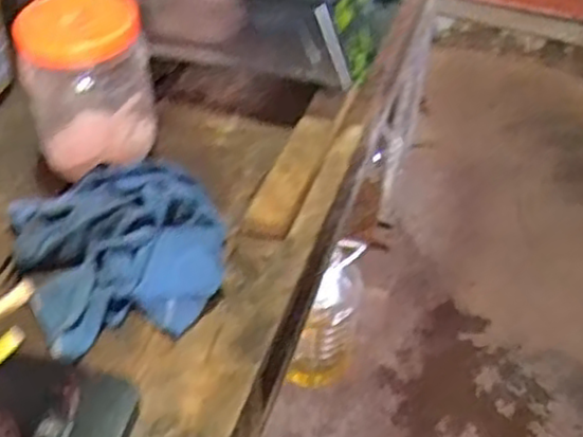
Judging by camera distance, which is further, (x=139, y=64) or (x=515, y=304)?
(x=515, y=304)

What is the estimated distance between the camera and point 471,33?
95.38 inches

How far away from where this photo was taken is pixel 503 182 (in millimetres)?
1879

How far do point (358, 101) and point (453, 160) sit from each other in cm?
115.7

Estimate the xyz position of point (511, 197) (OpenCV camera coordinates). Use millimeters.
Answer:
(537, -51, 1878)

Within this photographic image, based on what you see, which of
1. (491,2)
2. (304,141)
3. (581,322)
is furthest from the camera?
(491,2)

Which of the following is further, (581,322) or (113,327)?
(581,322)

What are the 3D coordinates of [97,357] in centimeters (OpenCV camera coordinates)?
(-13.7, 9.8, 52.1)

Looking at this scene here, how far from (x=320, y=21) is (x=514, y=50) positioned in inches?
73.94

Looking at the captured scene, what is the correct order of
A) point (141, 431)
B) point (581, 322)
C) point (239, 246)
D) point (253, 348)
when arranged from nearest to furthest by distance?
point (141, 431)
point (253, 348)
point (239, 246)
point (581, 322)

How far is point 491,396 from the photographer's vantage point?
4.861ft

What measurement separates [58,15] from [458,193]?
4.513ft

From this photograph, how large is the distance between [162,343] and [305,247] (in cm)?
14.6

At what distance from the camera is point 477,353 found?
1582 millimetres

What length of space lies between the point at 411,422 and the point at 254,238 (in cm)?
93.0

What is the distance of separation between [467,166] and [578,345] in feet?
1.593

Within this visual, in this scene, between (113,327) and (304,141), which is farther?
(304,141)

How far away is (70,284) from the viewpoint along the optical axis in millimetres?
556

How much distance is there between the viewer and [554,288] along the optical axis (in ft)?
5.682

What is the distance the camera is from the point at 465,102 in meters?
2.135

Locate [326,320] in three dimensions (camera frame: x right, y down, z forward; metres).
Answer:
(0.063, 0.183, 1.355)

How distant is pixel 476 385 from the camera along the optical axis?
4.858ft

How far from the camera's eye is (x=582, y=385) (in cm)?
147.6
